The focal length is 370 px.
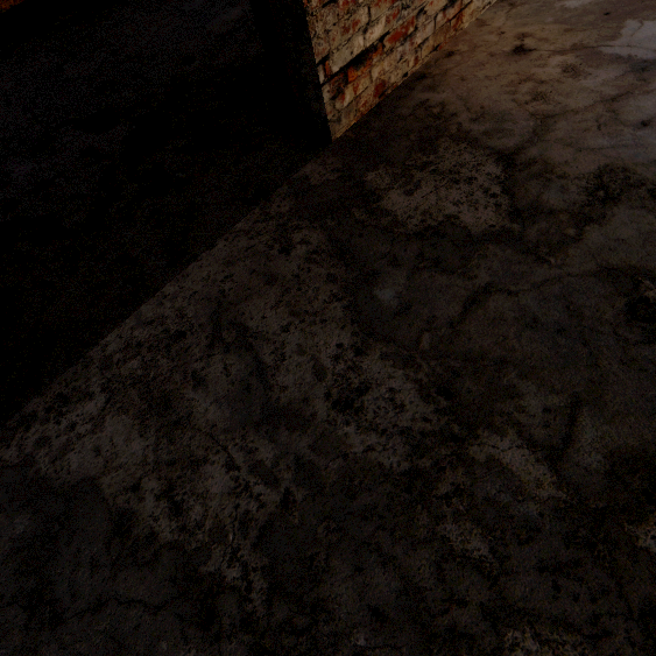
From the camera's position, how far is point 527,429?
117 centimetres

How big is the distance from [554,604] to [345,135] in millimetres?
2252

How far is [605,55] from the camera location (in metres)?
2.07

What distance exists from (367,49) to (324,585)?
2.47 metres

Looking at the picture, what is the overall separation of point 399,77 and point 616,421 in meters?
2.23

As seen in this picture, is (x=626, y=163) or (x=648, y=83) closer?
(x=626, y=163)

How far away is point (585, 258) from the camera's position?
1.45 m

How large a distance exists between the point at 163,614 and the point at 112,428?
0.70 metres

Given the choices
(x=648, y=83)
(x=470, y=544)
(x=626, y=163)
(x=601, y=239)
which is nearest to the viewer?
(x=470, y=544)

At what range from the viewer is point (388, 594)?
1024mm

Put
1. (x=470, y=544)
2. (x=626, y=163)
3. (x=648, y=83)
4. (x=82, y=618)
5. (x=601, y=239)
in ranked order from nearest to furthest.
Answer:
1. (x=470, y=544)
2. (x=82, y=618)
3. (x=601, y=239)
4. (x=626, y=163)
5. (x=648, y=83)

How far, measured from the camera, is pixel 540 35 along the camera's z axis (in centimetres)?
231

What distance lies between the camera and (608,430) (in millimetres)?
1130

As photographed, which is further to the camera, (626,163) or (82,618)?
(626,163)

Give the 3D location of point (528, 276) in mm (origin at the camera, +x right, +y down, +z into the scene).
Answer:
(758, -196, 1454)

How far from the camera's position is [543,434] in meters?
1.16

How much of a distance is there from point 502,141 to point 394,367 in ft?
4.40

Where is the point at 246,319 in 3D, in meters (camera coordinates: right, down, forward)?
(-0.36, -0.04, 1.63)

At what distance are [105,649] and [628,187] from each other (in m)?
2.48

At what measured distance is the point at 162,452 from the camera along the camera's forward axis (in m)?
1.38

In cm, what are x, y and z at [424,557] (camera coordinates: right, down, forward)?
(27, 64, 105)

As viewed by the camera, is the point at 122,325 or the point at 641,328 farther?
the point at 122,325

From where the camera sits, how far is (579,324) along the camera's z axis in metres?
1.32
